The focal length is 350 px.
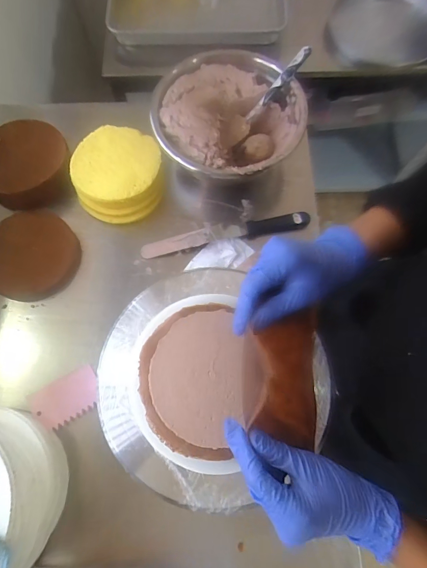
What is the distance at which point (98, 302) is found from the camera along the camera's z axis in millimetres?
616

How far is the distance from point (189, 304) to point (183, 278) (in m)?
0.043

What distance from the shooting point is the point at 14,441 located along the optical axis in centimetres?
48.0

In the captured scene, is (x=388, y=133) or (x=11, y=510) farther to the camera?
(x=388, y=133)

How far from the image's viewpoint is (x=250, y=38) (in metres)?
0.806

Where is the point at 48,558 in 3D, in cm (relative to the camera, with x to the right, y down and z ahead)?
(-23.8, 39.5, 49.0)

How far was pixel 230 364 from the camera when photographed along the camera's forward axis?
423mm

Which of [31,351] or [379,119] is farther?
[379,119]

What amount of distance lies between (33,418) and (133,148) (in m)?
0.498

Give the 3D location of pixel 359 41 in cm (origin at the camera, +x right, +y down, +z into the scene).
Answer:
(34.6, -57.8, 85.2)

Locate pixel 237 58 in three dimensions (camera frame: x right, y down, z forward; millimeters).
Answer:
(45, -434, 676)

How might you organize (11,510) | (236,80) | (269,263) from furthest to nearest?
(236,80) > (11,510) > (269,263)

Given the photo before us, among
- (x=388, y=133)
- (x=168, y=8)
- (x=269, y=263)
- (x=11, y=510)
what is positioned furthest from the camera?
(x=388, y=133)

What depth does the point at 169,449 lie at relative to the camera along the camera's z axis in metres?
0.399

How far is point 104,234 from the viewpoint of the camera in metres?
0.652

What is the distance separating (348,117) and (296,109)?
49.7 cm

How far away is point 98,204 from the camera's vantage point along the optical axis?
628 mm

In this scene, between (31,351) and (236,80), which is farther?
(236,80)

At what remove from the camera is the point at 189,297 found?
477mm

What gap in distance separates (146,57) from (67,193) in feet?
1.445

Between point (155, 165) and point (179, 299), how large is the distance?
288 millimetres

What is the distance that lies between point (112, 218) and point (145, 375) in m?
0.344

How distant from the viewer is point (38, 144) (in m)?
0.631
